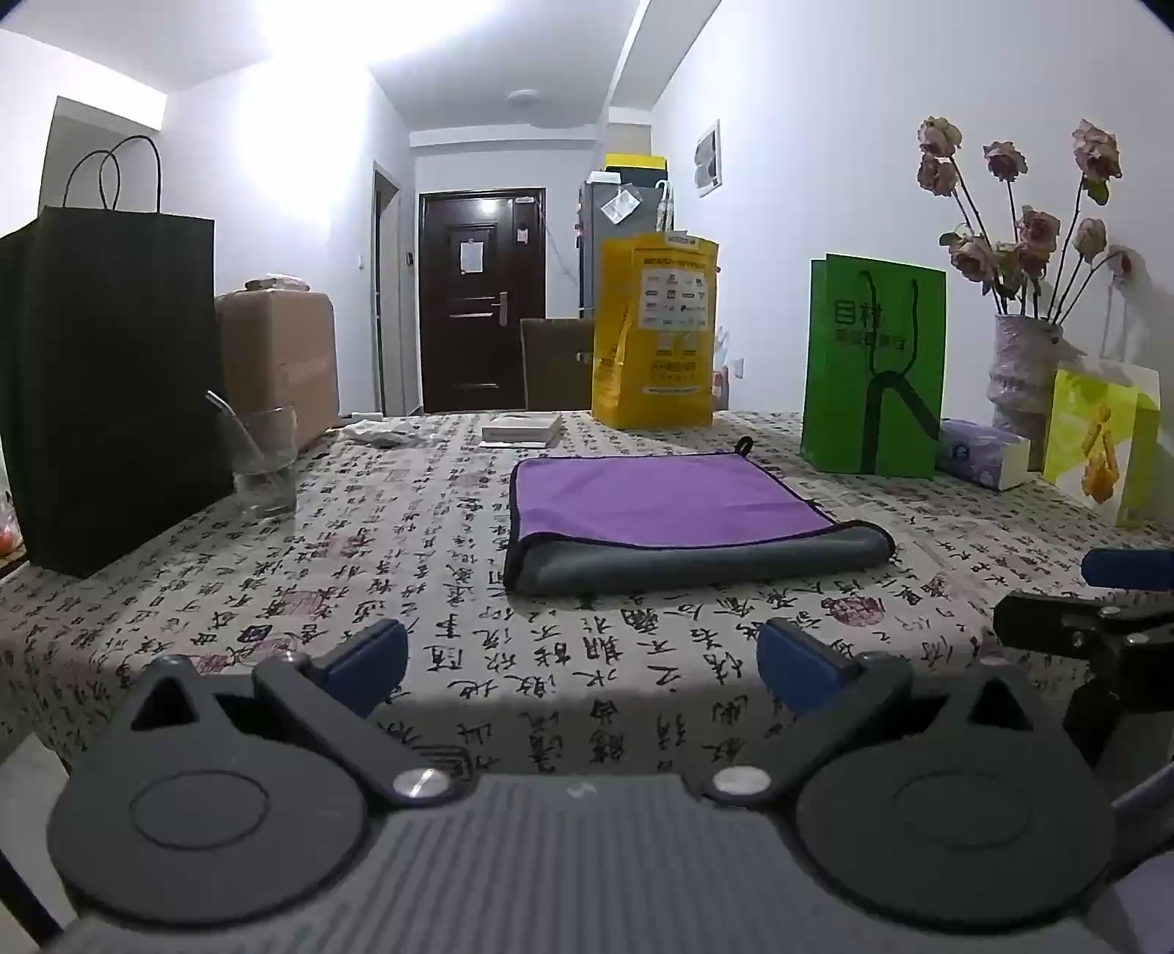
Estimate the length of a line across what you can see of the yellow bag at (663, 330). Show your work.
Real size ≈ 19.2 cm
Endpoints: (595, 328), (714, 332)
Size in the image = √((714 - 595)² + (332 - 328)²) = 119 px
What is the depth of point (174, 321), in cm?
42.2
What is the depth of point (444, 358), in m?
4.842
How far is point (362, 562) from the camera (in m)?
0.392
